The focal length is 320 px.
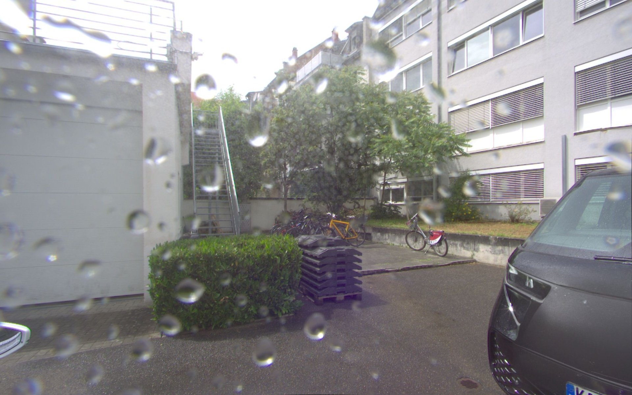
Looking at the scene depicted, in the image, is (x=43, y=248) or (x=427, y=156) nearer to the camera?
(x=43, y=248)

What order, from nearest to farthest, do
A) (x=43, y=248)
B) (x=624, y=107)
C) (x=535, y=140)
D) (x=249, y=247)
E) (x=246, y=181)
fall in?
(x=249, y=247) → (x=43, y=248) → (x=624, y=107) → (x=535, y=140) → (x=246, y=181)

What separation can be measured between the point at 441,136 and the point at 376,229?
4.54 metres

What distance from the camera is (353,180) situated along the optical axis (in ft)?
49.4

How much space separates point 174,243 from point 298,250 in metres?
1.94

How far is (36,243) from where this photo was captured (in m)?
5.56

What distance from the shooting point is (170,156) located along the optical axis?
5687 mm

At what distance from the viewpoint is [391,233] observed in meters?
11.2

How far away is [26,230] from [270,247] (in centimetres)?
447

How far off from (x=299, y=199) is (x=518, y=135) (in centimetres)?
1088

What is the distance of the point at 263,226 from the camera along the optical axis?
17751mm

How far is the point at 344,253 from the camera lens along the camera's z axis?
16.7ft

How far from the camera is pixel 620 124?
10.2 m

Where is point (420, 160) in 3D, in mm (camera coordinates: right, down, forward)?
(3947, -1582, 12229)

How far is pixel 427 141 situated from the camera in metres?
11.9

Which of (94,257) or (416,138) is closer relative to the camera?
(94,257)

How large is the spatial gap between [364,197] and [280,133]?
6.96m

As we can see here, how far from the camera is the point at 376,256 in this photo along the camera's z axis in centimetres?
894

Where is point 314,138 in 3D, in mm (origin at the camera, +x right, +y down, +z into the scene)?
(-87, -2576, 13201)

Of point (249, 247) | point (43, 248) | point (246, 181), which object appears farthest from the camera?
point (246, 181)

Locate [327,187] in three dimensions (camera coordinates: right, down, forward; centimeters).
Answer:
(50, -70, 1498)

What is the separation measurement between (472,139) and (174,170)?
13416 mm

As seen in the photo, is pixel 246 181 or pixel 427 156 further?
pixel 246 181
